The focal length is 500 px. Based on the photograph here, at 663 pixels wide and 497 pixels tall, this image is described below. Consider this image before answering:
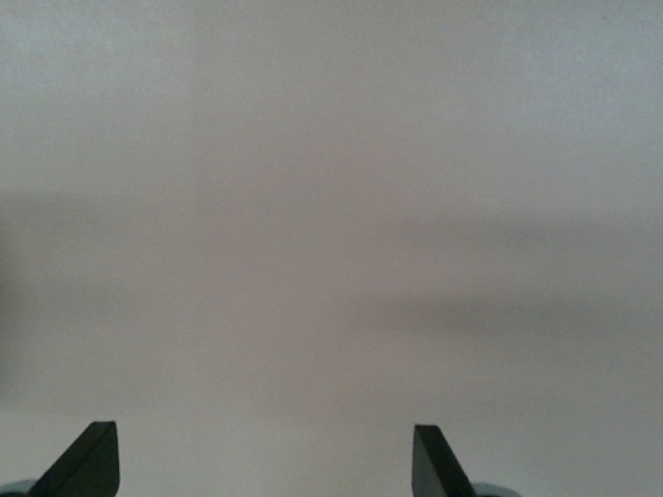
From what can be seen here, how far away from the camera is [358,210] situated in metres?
0.52

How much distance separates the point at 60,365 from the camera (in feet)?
1.81

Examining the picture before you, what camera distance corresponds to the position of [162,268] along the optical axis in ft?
1.73

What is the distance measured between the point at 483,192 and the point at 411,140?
3.65 inches

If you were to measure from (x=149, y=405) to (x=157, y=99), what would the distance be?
345 mm

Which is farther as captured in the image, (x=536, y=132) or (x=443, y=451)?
(x=536, y=132)

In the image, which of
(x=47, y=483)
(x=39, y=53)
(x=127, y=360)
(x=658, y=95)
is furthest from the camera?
(x=127, y=360)

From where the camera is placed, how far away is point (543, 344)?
57.1cm

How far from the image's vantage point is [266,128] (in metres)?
0.49

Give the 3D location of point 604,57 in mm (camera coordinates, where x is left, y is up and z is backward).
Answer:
(-259, 182, -490)

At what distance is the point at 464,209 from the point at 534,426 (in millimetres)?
282

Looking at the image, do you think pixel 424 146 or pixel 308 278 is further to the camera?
pixel 308 278

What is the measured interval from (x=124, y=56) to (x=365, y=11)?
0.23m

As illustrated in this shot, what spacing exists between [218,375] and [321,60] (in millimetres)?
357

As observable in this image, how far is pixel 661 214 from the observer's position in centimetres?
53.6

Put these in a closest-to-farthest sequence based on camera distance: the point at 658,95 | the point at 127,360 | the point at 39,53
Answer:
the point at 39,53, the point at 658,95, the point at 127,360

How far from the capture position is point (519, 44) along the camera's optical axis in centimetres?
48.3

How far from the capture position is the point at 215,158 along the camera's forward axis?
0.50 meters

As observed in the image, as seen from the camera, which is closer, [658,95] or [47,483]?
[47,483]

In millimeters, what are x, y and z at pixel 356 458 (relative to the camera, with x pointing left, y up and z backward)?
(-30, -255, -603)

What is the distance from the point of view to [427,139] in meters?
0.50

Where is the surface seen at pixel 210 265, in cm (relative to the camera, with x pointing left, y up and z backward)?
(12.9, -1.9, -52.8)

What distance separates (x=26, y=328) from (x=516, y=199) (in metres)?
0.55
